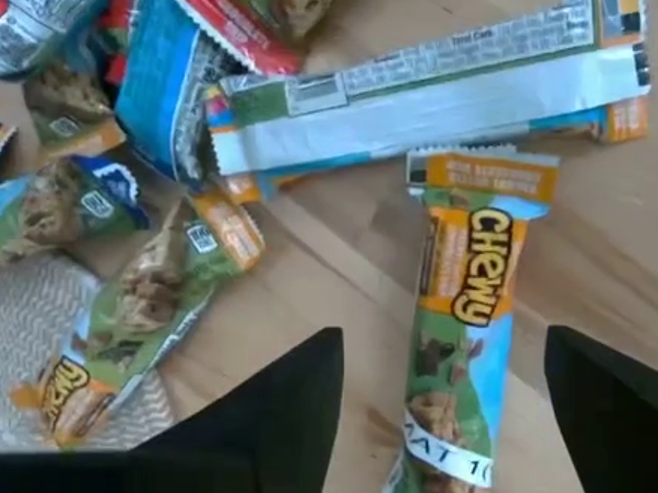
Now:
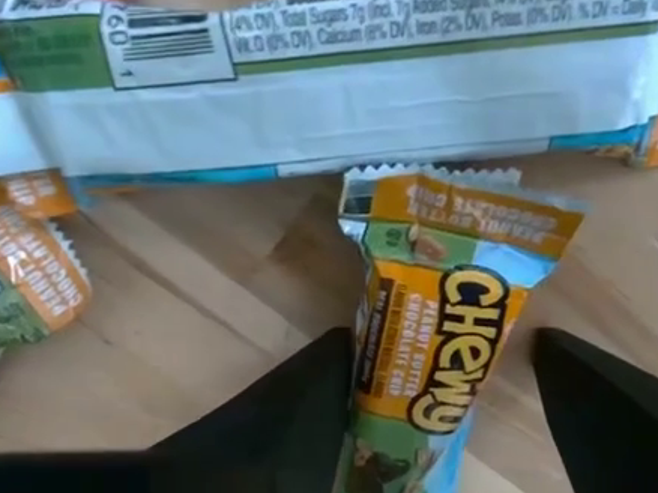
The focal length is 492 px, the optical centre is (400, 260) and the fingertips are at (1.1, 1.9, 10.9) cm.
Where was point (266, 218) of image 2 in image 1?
[366, 198]
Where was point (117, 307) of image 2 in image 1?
[276, 264]
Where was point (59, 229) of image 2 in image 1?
[249, 213]
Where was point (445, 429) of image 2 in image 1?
[478, 322]
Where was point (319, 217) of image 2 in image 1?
[397, 191]
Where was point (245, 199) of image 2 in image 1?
[355, 186]
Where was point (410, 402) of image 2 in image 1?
[453, 300]
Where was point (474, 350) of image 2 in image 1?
[492, 263]
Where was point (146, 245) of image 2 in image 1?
[295, 222]
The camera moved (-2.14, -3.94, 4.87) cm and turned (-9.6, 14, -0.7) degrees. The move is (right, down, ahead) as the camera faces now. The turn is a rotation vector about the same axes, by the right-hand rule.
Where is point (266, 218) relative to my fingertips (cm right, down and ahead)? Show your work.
In image 1: (366, 198)
Lens distortion: small
With the camera's turn undone = (366, 198) rotated by (9.6, -14, 0.7) degrees = (238, 105)
Parallax in y = 105 - 218 = -113 px
Pixels from centre = 105 - 260 = -155 px
Depth = (focal length × move down - pixels from centre × move ahead) / parallax = (492 × (-3.94) - (-155) × 4.87) / (-113) = (-1938.48 - (-754.85)) / (-113) = -1183.63 / (-113) = 10.5 cm
Right of the camera = (x - centre x) × depth / focal length = (266 - 400) × 10.5 / 492 = -2.9 cm
Down from the camera = (y - centre y) × depth / focal length = (218 - 260) × 10.5 / 492 = -0.9 cm
From the fingertips = (right, down, depth) - fingertips = (-2.9, -0.9, 10.5) - (1.1, 1.9, 10.9) = (-4.0, -2.8, -0.4) cm
Between the fingers? no
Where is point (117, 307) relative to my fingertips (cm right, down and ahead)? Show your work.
In image 1: (276, 264)
Lens distortion: small
With the camera's turn undone = (276, 264) rotated by (9.6, -14, 0.7) degrees = (134, 174)
Parallax in y = 174 - 307 = -133 px
Pixels from centre = 174 - 260 = -86 px
Depth = (focal length × move down - pixels from centre × move ahead) / parallax = (492 × (-3.94) - (-86) × 4.87) / (-133) = (-1938.48 - (-418.82)) / (-133) = -1519.66 / (-133) = 11.4 cm
Right of the camera = (x - centre x) × depth / focal length = (117 - 400) × 11.4 / 492 = -6.6 cm
Down from the camera = (y - centre y) × depth / focal length = (307 - 260) × 11.4 / 492 = 1.1 cm
From the fingertips = (right, down, depth) - fingertips = (-6.6, 1.1, 11.4) - (1.1, 1.9, 10.9) = (-7.7, -0.8, 0.5) cm
Between the fingers? no
